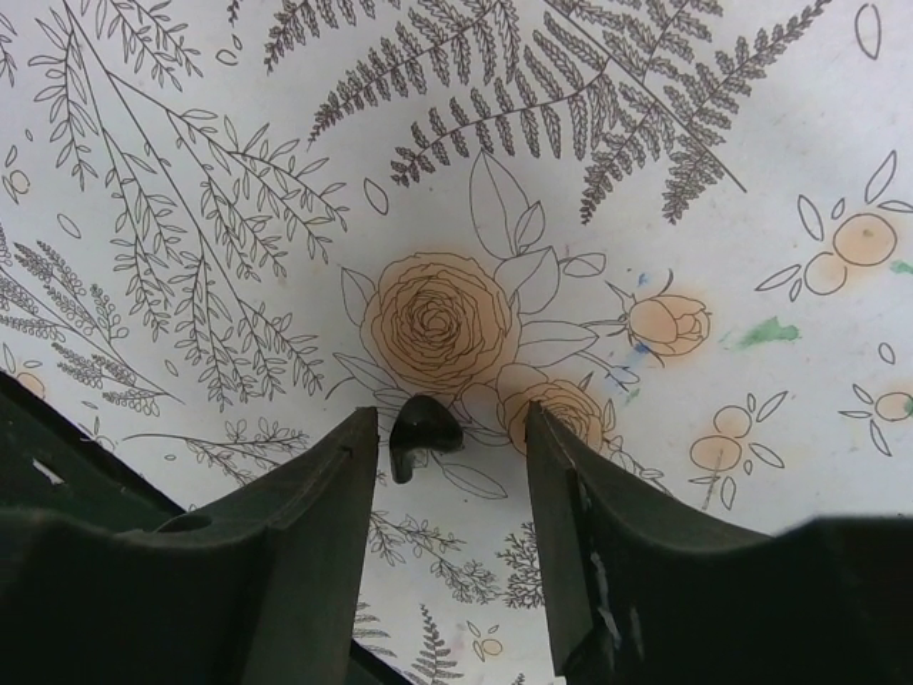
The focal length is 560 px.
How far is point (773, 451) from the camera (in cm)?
14.4
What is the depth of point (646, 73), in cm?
11.6
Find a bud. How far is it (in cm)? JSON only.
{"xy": [417, 428], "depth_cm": 14.9}
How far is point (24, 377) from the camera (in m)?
0.179
